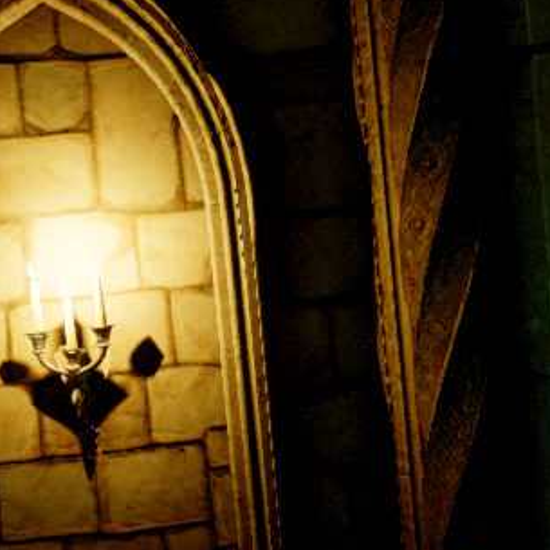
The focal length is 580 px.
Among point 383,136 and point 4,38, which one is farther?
point 4,38

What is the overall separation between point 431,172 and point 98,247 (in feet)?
5.96

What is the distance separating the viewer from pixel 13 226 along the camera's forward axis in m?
3.22

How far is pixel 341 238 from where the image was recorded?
3.05 m

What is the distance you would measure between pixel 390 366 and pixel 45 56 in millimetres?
2512

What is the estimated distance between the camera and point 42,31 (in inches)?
128

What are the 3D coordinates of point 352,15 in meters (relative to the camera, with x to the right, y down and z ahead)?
(0.40, -1.34, 3.06)

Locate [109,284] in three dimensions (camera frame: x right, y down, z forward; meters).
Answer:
(-0.92, 0.06, 3.22)

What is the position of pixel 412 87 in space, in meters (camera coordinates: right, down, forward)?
(0.63, -0.86, 2.70)

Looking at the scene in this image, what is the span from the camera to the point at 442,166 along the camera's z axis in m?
2.64

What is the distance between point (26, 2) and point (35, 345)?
1.83 m

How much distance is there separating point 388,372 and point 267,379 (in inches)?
25.0

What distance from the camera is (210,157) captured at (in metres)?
3.17

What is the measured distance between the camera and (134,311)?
3211 millimetres

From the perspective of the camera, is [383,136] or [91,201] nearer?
[383,136]

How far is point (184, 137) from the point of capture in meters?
3.26

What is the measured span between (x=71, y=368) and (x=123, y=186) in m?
1.03

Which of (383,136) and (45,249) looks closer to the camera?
(383,136)

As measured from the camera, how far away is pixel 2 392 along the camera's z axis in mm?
3176

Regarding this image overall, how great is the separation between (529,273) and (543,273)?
0.21ft

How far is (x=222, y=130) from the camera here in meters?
3.03
